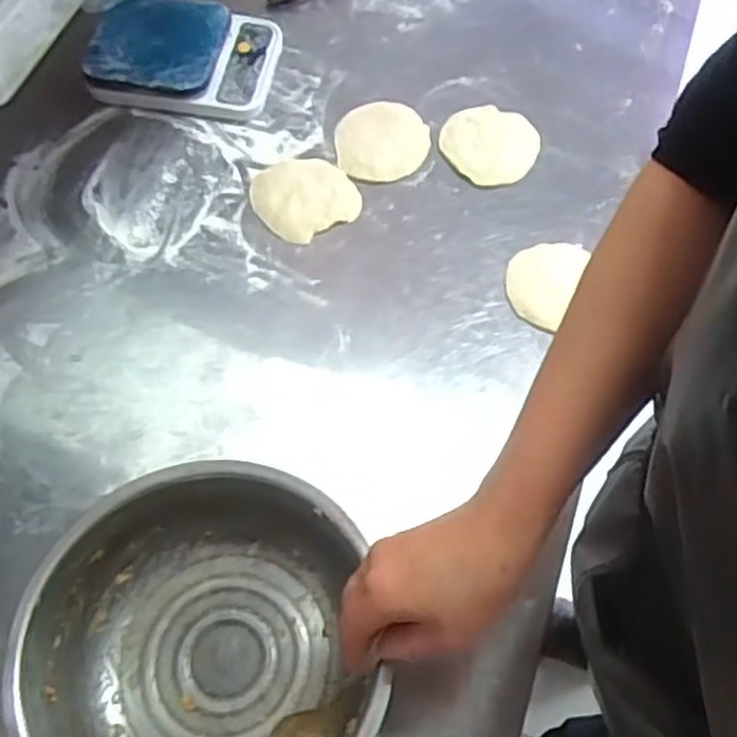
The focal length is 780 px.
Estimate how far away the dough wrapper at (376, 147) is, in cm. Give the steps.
Edge pixels: (334, 142), (431, 142)
Real size ≈ 9.8 cm
Size in pixels = 431 − 334 = 97 px
Depth = focal length × real size / size in pixels = 780 × 9.8 / 97 = 78.8 cm
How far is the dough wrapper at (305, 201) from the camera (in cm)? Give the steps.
Edge pixels: (249, 201), (362, 201)
Real size ≈ 10.9 cm
Size in pixels = 362 − 249 = 113 px
Depth = focal length × real size / size in pixels = 780 × 10.9 / 113 = 75.2 cm
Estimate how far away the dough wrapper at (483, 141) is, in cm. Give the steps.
Edge pixels: (438, 144), (541, 144)
Real size ≈ 10.4 cm
Size in pixels = 541 − 438 = 103 px
Depth = focal length × real size / size in pixels = 780 × 10.4 / 103 = 78.8 cm
